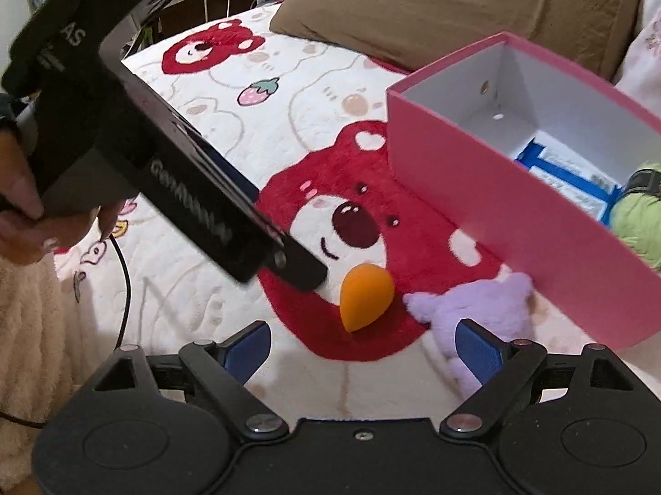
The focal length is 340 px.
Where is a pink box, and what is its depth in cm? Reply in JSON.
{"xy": [454, 152], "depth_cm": 23.8}
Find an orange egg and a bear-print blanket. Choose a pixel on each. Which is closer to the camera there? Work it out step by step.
Orange egg: pixel (368, 287), depth ≈ 24.1 cm
Bear-print blanket: pixel (297, 112), depth ≈ 41.1 cm
Compare the depths: 24.1 < 41.1
Closer to the camera: orange egg
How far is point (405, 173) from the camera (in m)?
0.312
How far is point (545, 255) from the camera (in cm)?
22.9
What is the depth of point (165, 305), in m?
0.254
